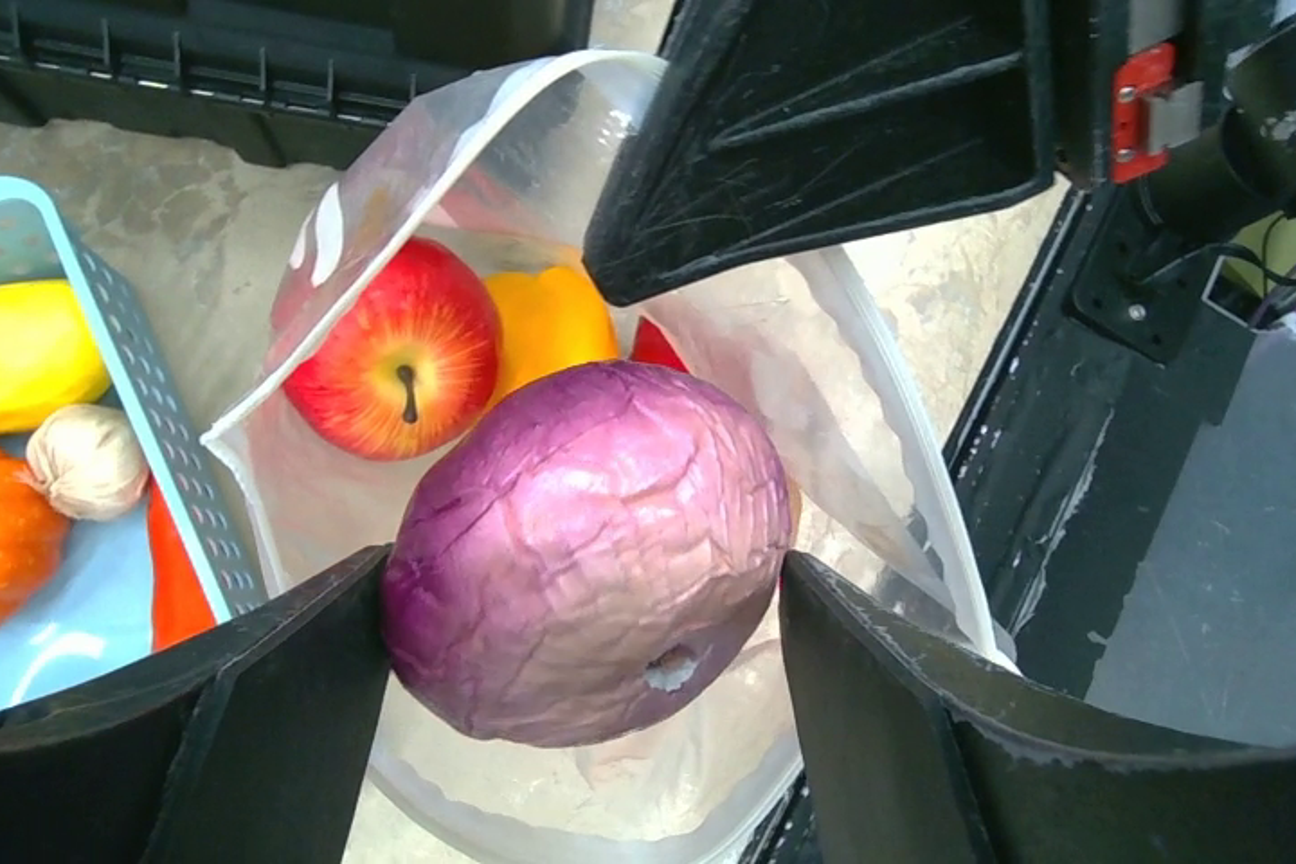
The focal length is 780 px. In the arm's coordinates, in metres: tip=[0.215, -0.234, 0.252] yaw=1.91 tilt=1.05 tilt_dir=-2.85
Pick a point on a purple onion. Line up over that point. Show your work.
Purple onion: pixel (589, 549)
Going straight down, the gripper lands at: (589, 563)
Error right in the picture ≈ -0.002 m
Error up in the picture ≈ 0.001 m
Picture right, in the arm's axes = (cos(yaw), sin(yaw)) = (cos(1.91), sin(1.91)) = (-0.333, 0.943)
Picture up, in the arm's axes = (-sin(yaw), cos(yaw)) = (-0.943, -0.333)
Move = error right × picture right + error up × picture up = -0.002 × (-0.333, 0.943) + 0.001 × (-0.943, -0.333) = (0.000, -0.002) m
Goal = tip + move = (0.215, -0.234) + (0.000, -0.002) = (0.215, -0.236) m
Length of the move = √(0.000² + (-0.002)²) = 0.002 m
Already lined up (within 0.02 m)? 0.002 < 0.02, so yes
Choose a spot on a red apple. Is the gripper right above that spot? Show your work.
Red apple: pixel (396, 348)
Going straight down, the gripper lands at: (589, 563)
Error right in the picture ≈ -0.056 m
Error up in the picture ≈ 0.069 m
Picture right, in the arm's axes = (cos(yaw), sin(yaw)) = (cos(1.91), sin(1.91)) = (-0.333, 0.943)
Picture up, in the arm's axes = (-sin(yaw), cos(yaw)) = (-0.943, -0.333)
Move = error right × picture right + error up × picture up = -0.056 × (-0.333, 0.943) + 0.069 × (-0.943, -0.333) = (-0.046, -0.076) m
Goal = tip + move = (0.215, -0.234) + (-0.046, -0.076) = (0.169, -0.310) m
Length of the move = √((-0.046)² + (-0.076)²) = 0.089 m
Lined up (within 0.02 m)? 0.089 ≥ 0.02, so no
